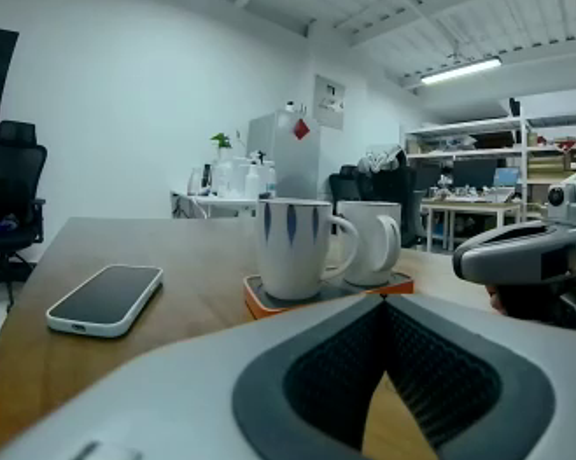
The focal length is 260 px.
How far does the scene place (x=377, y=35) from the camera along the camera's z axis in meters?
2.56

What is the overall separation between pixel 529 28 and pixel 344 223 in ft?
12.62

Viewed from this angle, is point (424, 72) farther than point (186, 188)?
Yes

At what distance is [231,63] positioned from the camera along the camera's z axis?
247.4cm

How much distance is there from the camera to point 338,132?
3.06m

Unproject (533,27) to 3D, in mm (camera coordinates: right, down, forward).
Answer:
(2777, -2355, 1607)

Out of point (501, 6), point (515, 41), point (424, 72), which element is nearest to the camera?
point (501, 6)

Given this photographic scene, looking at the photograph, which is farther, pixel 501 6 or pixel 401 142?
pixel 401 142

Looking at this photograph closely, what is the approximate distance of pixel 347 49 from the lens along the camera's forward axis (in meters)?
2.95

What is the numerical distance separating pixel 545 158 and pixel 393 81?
8.596ft

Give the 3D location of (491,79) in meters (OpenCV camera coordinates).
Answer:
(3.023, -2.260, 2.786)

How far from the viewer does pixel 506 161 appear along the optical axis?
10.543 ft

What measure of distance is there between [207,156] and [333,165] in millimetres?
1420

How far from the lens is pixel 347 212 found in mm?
281

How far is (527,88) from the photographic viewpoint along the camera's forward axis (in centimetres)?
235.8

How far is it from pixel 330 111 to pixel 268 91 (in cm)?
76.5

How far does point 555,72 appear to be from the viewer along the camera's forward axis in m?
1.95

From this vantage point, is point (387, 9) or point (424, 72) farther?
point (424, 72)

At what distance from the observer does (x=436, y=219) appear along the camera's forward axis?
352.4 centimetres

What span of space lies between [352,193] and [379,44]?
2.27 metres

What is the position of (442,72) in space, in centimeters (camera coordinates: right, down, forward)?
(201.7, -213.7, 274.5)

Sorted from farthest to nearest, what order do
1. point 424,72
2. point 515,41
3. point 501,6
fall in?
point 424,72
point 515,41
point 501,6

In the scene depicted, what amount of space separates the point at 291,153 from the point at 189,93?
1.14 m
